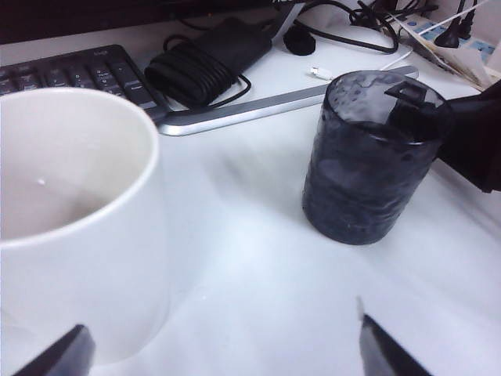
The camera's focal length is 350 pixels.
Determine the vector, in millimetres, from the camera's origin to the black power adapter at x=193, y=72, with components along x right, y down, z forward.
-60, -111, 340
